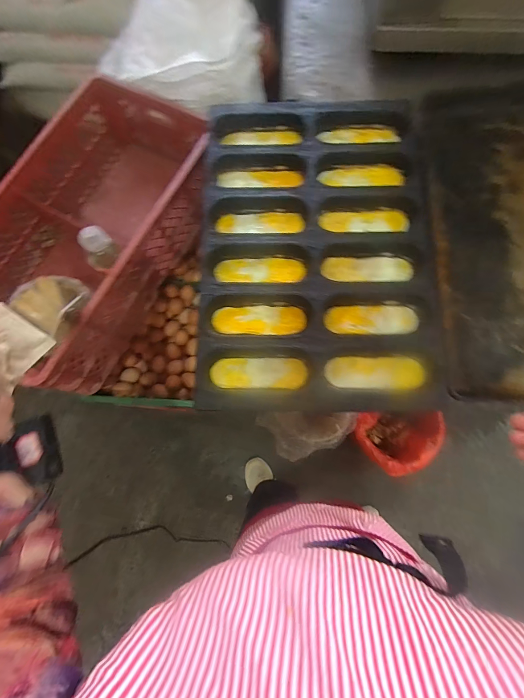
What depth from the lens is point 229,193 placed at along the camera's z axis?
1.948 feet

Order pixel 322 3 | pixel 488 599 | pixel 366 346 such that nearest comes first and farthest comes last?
pixel 366 346 → pixel 322 3 → pixel 488 599

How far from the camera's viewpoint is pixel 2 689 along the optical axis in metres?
0.20

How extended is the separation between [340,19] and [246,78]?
263 millimetres

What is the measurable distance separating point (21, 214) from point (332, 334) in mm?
739

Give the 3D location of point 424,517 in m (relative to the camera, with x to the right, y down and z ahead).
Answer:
(0.656, 0.682, 1.256)

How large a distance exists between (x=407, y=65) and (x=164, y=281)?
2.544 ft

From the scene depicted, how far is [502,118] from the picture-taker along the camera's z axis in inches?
24.83

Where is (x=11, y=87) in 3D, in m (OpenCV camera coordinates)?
(-1.105, -1.158, 1.373)

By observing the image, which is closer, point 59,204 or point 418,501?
point 59,204

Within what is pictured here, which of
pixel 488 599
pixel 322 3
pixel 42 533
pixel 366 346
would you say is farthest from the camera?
pixel 488 599

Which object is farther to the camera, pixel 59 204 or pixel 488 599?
pixel 488 599

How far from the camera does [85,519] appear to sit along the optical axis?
115.8 cm

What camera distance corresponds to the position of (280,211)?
1.979 feet

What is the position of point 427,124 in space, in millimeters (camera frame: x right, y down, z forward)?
(329, -445, 617)

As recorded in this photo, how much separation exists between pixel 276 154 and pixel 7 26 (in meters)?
1.51

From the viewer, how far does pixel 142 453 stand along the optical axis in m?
1.25

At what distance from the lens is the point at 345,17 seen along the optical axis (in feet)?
2.42

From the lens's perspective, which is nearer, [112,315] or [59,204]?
[112,315]

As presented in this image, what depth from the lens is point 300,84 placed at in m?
0.73

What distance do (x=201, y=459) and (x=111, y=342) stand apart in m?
0.69

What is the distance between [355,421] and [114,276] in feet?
2.57

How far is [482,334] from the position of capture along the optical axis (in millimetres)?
541
